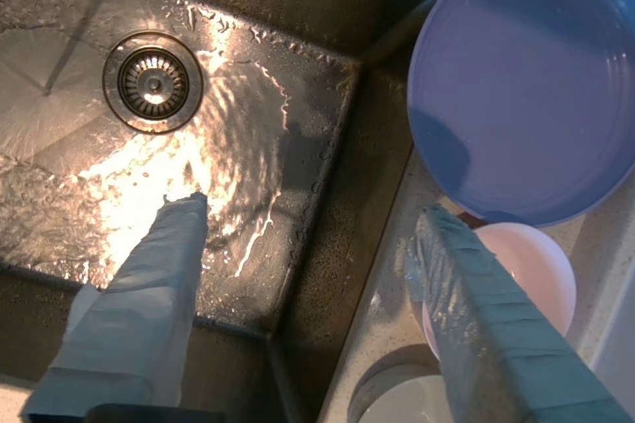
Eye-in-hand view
Please work out how wide the drain near [152, 69] is. (Unit: metres) Answer in a sentence.
Side to side, the width of the drain near [152, 69] is about 0.119 m.
what depth is the drain near [152, 69] at
(Unit: metres) Answer in a sentence.
From the look of it, the drain near [152, 69] is 0.522 m from the camera.
